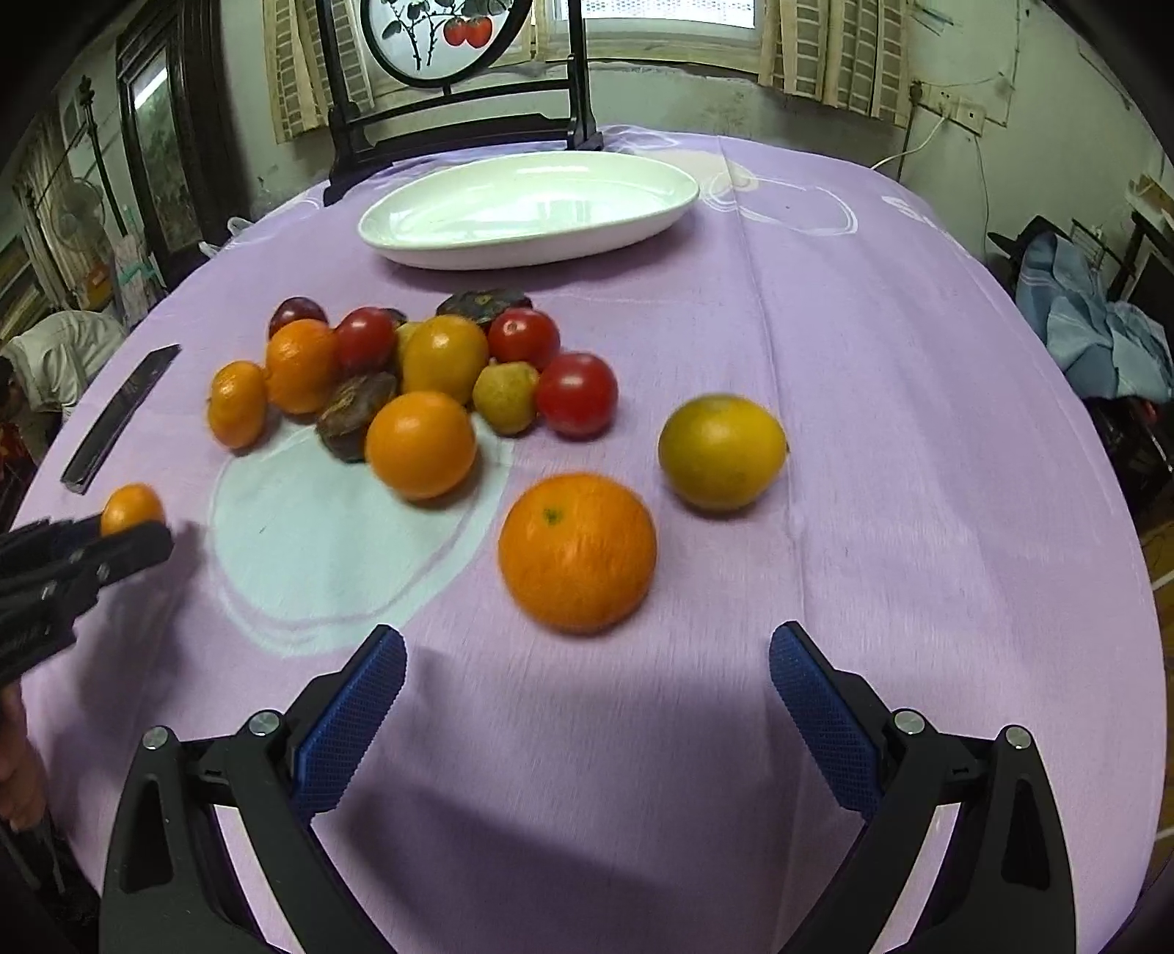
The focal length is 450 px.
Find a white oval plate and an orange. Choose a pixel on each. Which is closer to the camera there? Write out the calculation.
White oval plate: pixel (536, 207), depth ≈ 30.7 cm
Orange: pixel (577, 544), depth ≈ 10.8 cm
Compare the depths: 10.8 < 30.7
Closer: orange
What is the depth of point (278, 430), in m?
0.182
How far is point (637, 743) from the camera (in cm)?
10.7
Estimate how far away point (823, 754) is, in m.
0.074
